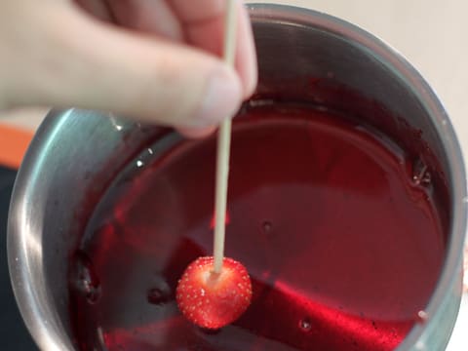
> The red strawberry on skewer near x=214, y=292: how wide?
(A) 0.7 centimeters
(B) 0.3 centimeters
(C) 1.3 centimeters
(D) 2.7 centimeters
(D)
